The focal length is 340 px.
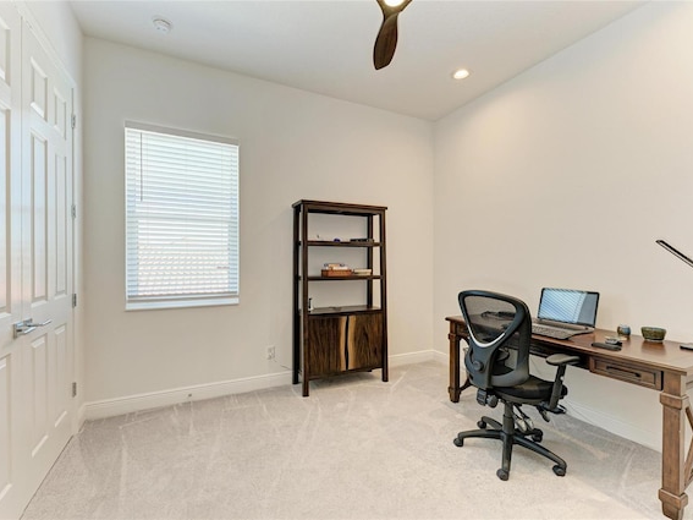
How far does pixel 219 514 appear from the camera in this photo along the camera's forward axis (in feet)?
5.55

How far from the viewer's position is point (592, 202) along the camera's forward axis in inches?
108

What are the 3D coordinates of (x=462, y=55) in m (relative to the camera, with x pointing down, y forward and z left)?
(-1.77, 2.95, -1.00)

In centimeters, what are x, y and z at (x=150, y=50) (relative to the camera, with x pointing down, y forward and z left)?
(-179, 284, 168)

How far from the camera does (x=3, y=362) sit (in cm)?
149

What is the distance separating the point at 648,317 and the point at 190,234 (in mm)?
3669

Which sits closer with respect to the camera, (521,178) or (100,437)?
(100,437)

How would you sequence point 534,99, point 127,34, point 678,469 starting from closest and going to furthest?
1. point 678,469
2. point 127,34
3. point 534,99

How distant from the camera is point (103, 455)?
2.16 meters

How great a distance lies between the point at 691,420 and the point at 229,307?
327 cm

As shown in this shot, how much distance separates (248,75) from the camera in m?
3.24

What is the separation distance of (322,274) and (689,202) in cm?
280

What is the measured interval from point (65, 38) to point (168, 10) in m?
0.70

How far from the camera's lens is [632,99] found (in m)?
2.50

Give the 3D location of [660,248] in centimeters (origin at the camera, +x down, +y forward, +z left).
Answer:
(-8, 237, -215)

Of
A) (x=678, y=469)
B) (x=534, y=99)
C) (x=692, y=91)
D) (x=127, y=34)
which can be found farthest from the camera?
(x=534, y=99)

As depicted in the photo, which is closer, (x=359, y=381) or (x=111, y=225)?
(x=111, y=225)

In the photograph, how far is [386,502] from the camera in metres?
1.79

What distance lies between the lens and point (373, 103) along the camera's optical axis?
3.84 m

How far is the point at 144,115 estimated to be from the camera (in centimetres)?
284

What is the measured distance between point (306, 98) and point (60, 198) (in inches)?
94.5

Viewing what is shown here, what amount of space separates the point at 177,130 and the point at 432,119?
2954mm

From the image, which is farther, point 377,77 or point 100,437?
point 377,77
